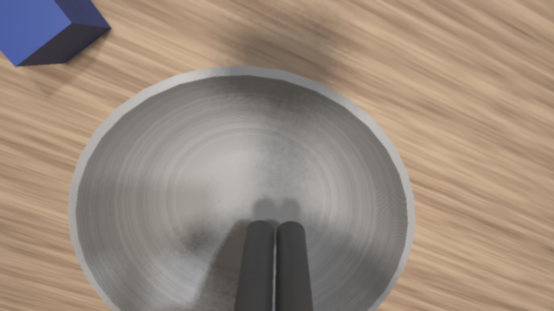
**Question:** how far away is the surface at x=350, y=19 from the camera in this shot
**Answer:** ~0.124 meters.

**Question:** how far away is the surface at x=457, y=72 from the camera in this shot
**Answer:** ~0.132 meters.

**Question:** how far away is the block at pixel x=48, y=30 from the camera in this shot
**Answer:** ~0.098 meters.

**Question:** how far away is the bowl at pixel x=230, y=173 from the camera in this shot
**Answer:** ~0.142 meters.

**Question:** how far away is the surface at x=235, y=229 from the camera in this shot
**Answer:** ~0.153 meters.

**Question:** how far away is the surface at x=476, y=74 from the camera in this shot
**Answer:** ~0.133 meters.

